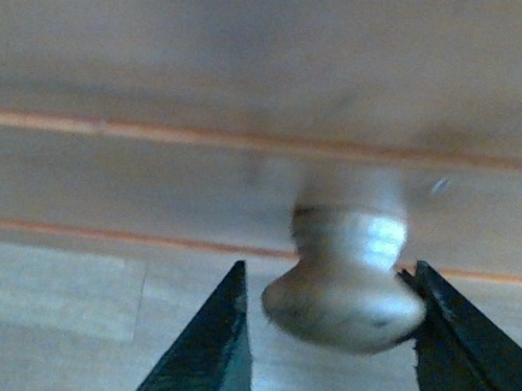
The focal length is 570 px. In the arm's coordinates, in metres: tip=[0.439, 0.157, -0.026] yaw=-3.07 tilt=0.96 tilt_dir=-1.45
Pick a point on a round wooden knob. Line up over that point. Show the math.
Round wooden knob: pixel (345, 291)
Going straight down, the gripper lands at: (316, 274)
Gap right in the picture ≈ 0.003 m
Gap up in the picture ≈ -0.007 m
Picture right, in the arm's axes = (cos(yaw), sin(yaw)) = (cos(-3.07), sin(-3.07)) = (-0.997, -0.072)
Picture up, in the arm's axes = (-sin(yaw), cos(yaw)) = (0.072, -0.997)
Move = gap right · picture right + gap up · picture up = 0.003 · (-0.997, -0.072) + (-0.007) · (0.072, -0.997) = (-0.003, 0.007) m
Target = tip + move = (0.439, 0.157) + (-0.003, 0.007) = (0.436, 0.164) m
Distance to move = √((-0.003)² + 0.007²) = 0.008 m
Lined up before moving (within 0.02 m)? 0.008 < 0.02, so yes
